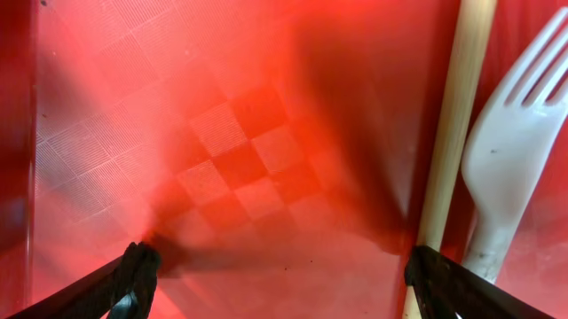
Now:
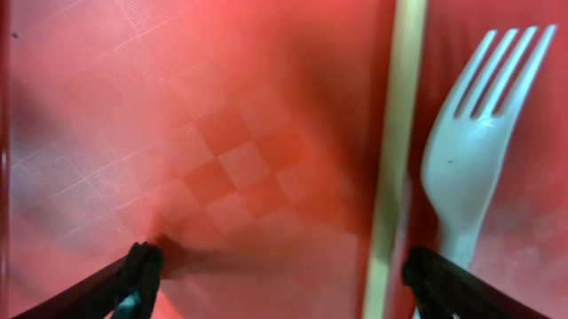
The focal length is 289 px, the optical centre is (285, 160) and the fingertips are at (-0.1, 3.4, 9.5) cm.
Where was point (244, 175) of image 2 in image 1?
[277, 159]
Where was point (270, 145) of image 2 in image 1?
[306, 129]
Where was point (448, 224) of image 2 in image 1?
[488, 216]
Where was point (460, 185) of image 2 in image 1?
[502, 176]
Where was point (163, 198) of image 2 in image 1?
[192, 180]
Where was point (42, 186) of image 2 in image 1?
[68, 165]
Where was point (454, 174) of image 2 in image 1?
[497, 164]
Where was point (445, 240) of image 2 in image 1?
[484, 232]
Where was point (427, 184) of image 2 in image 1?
[468, 174]
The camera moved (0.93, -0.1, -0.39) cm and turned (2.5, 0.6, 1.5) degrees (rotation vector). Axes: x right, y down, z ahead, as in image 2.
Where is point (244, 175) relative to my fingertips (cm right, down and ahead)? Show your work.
In image 1: (277, 159)
Lens distortion: small
With the camera's turn undone = (277, 159) rotated by (-2.5, -0.6, -1.5) degrees = (274, 172)
Parallax in x = 274 - 244 = 30 px
Pixels from centre = 274 - 285 = -11 px
Depth = (focal length * move right - pixels from centre * move ahead) / parallax = (289 * 0.93 - (-11) * (-0.39)) / 30 = (268.77 - 4.29) / 30 = 264.48 / 30 = 8.8 cm
Right of the camera = (x - centre x) * depth / focal length = (244 - 285) * 8.8 / 289 = -1.2 cm
Down from the camera = (y - centre y) * depth / focal length = (175 - 160) * 8.8 / 289 = 0.5 cm
Offset = (right, down, depth) - fingertips = (-1.2, 0.5, 8.8) - (-0.1, 3.4, 9.5) = (-1.1, -2.9, -0.7) cm
Between the fingers? no
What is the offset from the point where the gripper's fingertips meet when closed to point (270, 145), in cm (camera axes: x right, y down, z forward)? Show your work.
In image 1: (306, 129)
Lens distortion: small
With the camera's turn undone = (306, 129) rotated by (-2.5, -0.6, -1.5) degrees = (302, 141)
Parallax in x = 302 - 270 = 32 px
Pixels from centre = 302 - 285 = 17 px
Depth = (focal length * move right - pixels from centre * move ahead) / parallax = (289 * 0.93 - 17 * (-0.39)) / 32 = (268.77 - (-6.63)) / 32 = 275.4 / 32 = 8.6 cm
Right of the camera = (x - centre x) * depth / focal length = (270 - 285) * 8.6 / 289 = -0.4 cm
Down from the camera = (y - centre y) * depth / focal length = (145 - 160) * 8.6 / 289 = -0.4 cm
Offset = (right, down, depth) - fingertips = (-0.4, -0.4, 8.6) - (-0.1, 3.4, 9.5) = (-0.3, -3.8, -0.9) cm
Between the fingers? no
